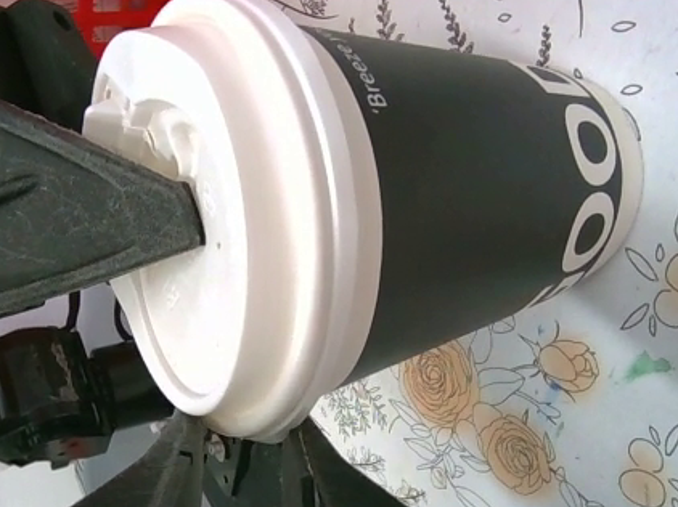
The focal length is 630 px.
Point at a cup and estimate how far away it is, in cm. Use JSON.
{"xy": [402, 194], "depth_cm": 11.1}
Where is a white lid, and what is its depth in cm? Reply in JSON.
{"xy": [220, 95], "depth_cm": 9.9}
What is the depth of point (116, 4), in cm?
31.7
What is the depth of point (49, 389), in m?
0.387
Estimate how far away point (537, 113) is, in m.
0.141
